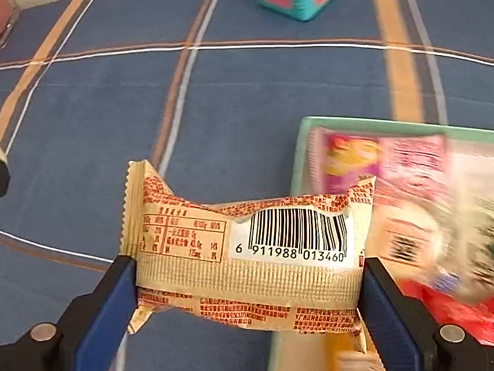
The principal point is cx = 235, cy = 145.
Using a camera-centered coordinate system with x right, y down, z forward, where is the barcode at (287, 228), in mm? (13, 19, 107)
